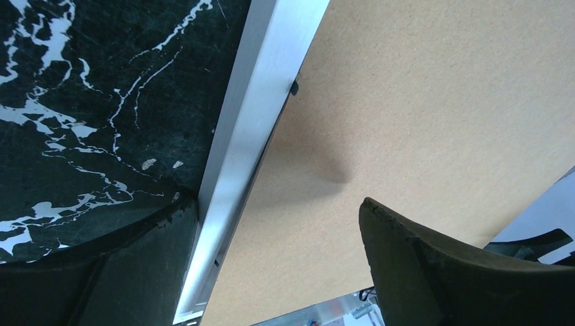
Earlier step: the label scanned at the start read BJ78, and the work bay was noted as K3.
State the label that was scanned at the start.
The label scanned at the start was BJ78.
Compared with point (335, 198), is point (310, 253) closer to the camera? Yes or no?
No
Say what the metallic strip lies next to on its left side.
A black marbled surface with white veins
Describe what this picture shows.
Two dark gripper fingers are seen close up over a black marbled surface with white veins, a silvery metallic strip and a plain tan surface.
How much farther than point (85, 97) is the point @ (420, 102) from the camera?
About 6.0 cm
